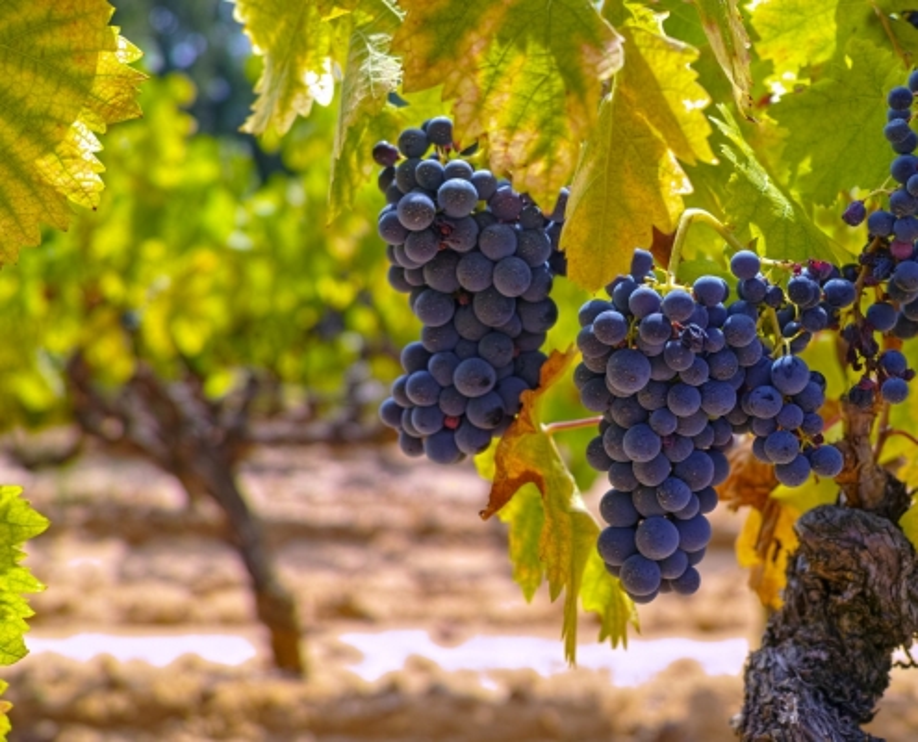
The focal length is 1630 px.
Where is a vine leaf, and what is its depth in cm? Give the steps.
Location: (551, 520)
Edges: (525, 394), (573, 661)
Size in pixels = sqrt((573 - 525)^2 + (661 - 394)^2) = 271 px
True size: about 14.2 cm
Depth = focal length * true size / size in pixels = 1630 * 14.2 / 271 = 85.4 cm
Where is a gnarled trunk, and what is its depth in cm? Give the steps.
Location: (197, 468)
Edges: (78, 353), (305, 668)
Size in pixels = sqrt((305 - 78)^2 + (668 - 353)^2) = 388 px
True size: about 68.3 cm
Depth = focal length * true size / size in pixels = 1630 * 68.3 / 388 = 286.9 cm
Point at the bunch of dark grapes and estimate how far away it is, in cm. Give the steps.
Location: (694, 407)
Edges: (627, 588), (750, 255)
Size in pixels = sqrt((750 - 627)^2 + (588 - 255)^2) = 355 px
True size: about 17.3 cm
Depth = focal length * true size / size in pixels = 1630 * 17.3 / 355 = 79.4 cm
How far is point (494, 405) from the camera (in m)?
0.87
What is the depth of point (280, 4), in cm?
88.0
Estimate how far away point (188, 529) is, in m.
4.08
